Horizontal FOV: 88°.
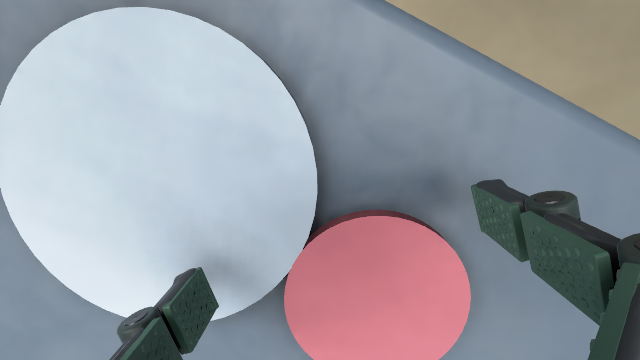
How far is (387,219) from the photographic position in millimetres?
185

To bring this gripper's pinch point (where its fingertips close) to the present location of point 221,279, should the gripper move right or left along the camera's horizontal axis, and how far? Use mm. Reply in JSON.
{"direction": "left", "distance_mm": 67}

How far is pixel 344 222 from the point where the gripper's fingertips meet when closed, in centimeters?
2.3

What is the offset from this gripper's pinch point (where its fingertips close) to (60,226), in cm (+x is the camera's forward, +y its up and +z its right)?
(2.6, 0.8, -15.9)

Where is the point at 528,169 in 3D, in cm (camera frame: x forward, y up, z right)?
(18.7, 0.6, 11.7)

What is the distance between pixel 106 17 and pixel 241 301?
168 mm

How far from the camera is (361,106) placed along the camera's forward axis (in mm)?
182

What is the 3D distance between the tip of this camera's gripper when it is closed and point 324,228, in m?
0.027

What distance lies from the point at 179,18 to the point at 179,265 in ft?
0.442

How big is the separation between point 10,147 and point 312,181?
0.548ft

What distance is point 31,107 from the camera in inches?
6.97

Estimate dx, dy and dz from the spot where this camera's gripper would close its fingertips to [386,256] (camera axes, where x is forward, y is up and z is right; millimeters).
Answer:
(24, -9, 29)

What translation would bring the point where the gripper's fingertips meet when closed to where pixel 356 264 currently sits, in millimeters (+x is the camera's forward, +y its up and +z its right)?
(25, -14, 12)

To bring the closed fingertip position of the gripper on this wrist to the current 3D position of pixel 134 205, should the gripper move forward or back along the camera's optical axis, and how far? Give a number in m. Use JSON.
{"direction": "forward", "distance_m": 0.022}

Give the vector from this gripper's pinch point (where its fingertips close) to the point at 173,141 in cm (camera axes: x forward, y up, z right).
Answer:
(1.2, 5.5, -8.8)

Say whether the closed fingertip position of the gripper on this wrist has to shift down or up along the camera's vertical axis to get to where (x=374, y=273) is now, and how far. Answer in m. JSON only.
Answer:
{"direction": "down", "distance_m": 0.020}

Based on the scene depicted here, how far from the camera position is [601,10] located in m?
0.927

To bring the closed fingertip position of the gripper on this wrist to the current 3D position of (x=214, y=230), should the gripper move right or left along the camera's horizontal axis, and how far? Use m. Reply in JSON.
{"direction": "left", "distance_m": 0.069}

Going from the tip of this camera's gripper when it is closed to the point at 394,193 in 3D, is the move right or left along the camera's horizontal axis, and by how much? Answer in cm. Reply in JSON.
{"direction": "right", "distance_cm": 3.4}

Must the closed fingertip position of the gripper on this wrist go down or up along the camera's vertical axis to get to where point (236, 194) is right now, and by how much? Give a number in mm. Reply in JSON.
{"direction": "up", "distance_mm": 26}
